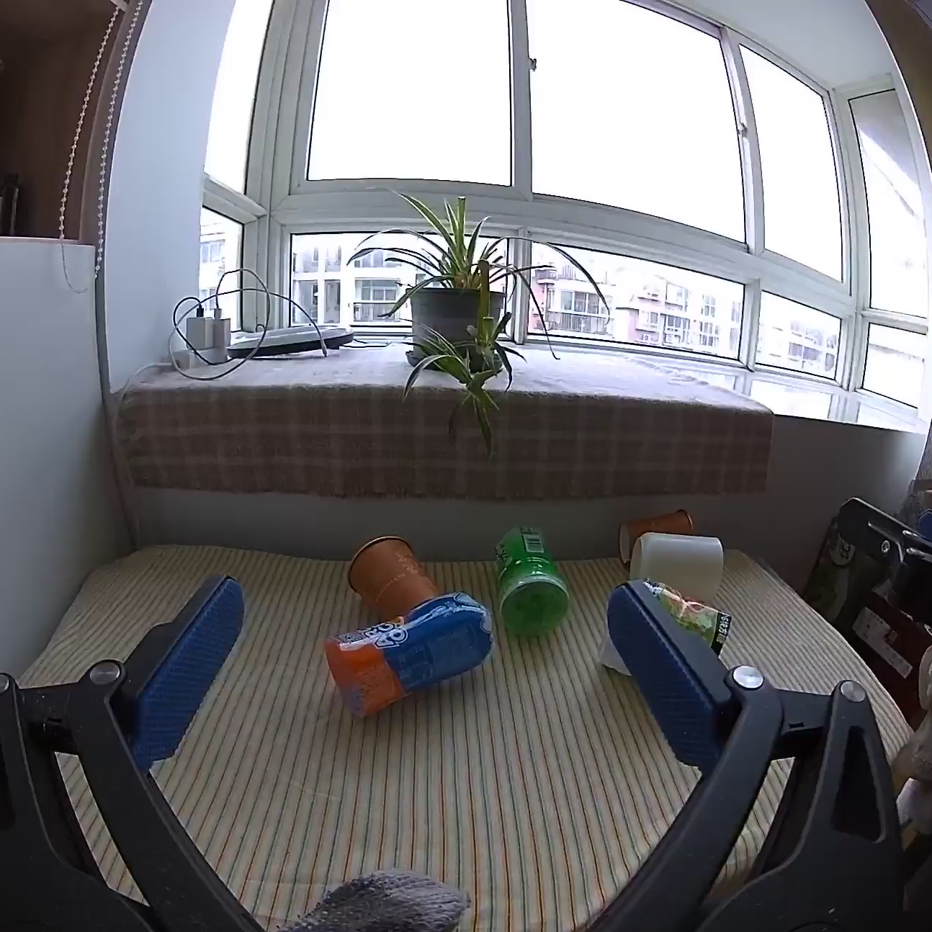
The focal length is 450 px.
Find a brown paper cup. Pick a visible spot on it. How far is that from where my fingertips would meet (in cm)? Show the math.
Where the fingertips would meet: at (420, 574), depth ≈ 13.1 cm
Brown paper cup: at (390, 575), depth ≈ 38.3 cm
Forward = object depth - fingertip depth = 38.3 - 13.1 = 25.2 cm
Right of the fingertips ≈ -2.7 cm
Down from the fingertips ≈ 6.8 cm
Total distance = sqrt(forward^2 + right^2 + down^2) = sqrt(25.2^2 + (-2.7)^2 + 6.8^2) = 26.2 cm
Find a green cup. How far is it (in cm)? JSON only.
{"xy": [532, 582], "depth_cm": 36.6}
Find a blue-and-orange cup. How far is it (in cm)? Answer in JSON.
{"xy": [410, 652], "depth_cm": 29.2}
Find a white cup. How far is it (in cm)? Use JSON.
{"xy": [680, 562], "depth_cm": 40.1}
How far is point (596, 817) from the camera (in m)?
0.201
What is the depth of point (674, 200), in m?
1.108
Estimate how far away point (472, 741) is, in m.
0.273
